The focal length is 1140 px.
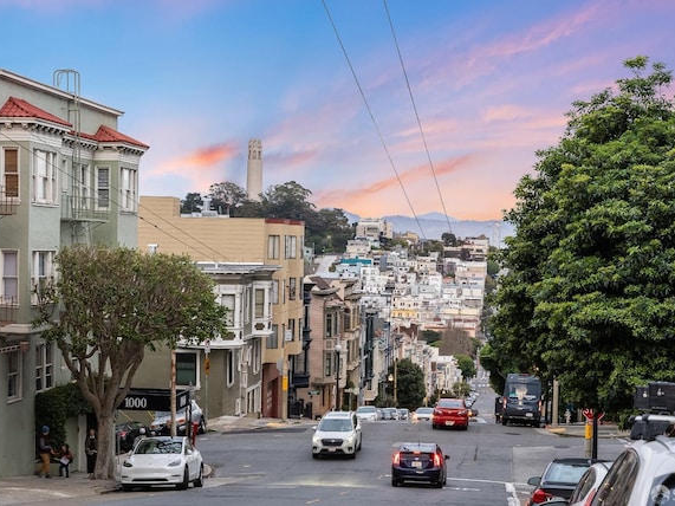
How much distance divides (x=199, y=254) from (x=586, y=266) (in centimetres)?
4825

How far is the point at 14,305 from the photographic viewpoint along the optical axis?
108 feet

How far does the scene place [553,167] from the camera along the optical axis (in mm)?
28837

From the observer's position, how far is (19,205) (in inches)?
1305

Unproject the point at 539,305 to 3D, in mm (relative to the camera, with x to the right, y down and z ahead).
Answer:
(4269, 1111, 23946)

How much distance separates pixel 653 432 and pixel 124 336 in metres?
26.9

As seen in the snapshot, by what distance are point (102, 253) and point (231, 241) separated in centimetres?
3551

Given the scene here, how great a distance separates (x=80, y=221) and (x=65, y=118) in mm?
3496

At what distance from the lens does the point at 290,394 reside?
3036 inches

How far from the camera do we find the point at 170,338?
3385 cm

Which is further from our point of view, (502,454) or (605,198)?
(502,454)

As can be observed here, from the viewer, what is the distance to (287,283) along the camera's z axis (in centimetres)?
7111

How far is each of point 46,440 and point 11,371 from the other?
2.91 metres

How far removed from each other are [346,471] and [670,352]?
18161 millimetres

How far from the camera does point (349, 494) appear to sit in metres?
30.6

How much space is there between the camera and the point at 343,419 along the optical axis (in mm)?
42469

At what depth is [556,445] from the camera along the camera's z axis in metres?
50.1

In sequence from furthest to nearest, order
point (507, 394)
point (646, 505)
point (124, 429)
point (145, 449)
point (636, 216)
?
point (507, 394) > point (124, 429) > point (145, 449) > point (636, 216) > point (646, 505)

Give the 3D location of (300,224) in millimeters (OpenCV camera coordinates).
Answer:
(-2387, -1887, 74100)

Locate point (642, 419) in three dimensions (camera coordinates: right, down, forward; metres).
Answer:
(1.97, 1.07, 7.33)

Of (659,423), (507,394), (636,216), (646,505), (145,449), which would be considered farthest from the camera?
(507,394)

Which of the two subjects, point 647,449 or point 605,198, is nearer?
point 647,449

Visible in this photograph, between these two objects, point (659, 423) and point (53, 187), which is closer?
point (659, 423)
